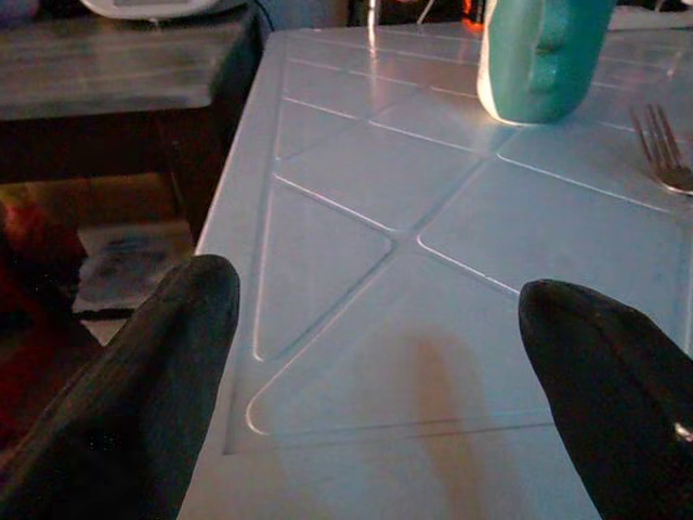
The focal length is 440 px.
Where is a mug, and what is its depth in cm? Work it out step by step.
Position in the image: (543, 43)
Endpoints: (480, 62), (596, 62)
Apparent size = 596 - 480 = 116 px
True size ≈ 7.1 cm
Depth = focal length * true size / apparent size = 440 * 7.1 / 116 = 26.9 cm
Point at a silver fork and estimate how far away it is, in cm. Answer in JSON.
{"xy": [663, 152], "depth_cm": 26.2}
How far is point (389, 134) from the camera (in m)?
0.30
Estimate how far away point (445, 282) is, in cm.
17.5
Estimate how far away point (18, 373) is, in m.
0.90
